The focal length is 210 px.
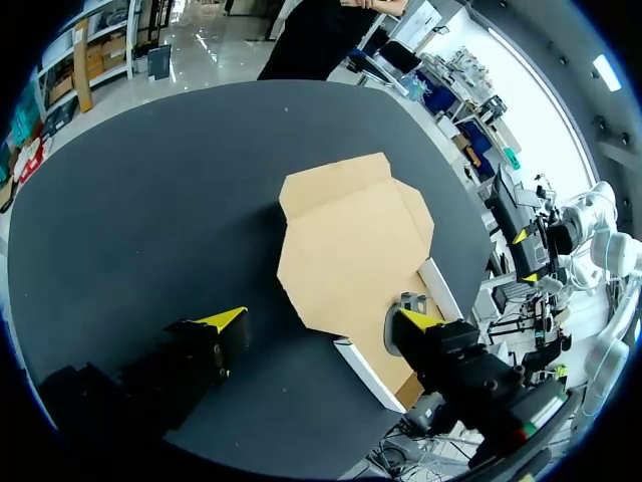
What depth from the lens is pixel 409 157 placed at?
1.565 ft

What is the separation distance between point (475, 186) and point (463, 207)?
1.77 meters

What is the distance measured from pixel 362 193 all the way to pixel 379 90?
0.60 metres

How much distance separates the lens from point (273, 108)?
1.127ft

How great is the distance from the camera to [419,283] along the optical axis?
32.6 cm

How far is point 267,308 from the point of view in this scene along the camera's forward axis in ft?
0.72

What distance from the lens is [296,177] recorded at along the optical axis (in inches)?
7.81

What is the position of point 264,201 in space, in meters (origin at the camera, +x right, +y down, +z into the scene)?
(-0.076, -0.045, 0.266)

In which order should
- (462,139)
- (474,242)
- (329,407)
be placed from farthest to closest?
(462,139) > (474,242) > (329,407)

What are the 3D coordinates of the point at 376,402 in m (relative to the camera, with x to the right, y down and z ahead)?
(0.074, 0.229, 0.219)

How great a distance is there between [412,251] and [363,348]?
14.9cm

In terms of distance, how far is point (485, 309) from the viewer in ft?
4.48

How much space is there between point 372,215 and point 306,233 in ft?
0.32

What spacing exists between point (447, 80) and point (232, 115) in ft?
14.83

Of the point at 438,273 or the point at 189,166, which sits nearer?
the point at 189,166

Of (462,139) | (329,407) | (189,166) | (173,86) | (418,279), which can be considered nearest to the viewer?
(329,407)

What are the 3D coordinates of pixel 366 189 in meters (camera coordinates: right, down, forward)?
(0.057, -0.060, 0.264)

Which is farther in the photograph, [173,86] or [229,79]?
[229,79]

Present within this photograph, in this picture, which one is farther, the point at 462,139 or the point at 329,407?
the point at 462,139

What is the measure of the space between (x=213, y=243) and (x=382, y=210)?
0.21 metres

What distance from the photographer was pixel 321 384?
206 mm

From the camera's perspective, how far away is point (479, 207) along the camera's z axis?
1248 millimetres

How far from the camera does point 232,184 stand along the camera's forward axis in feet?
0.84
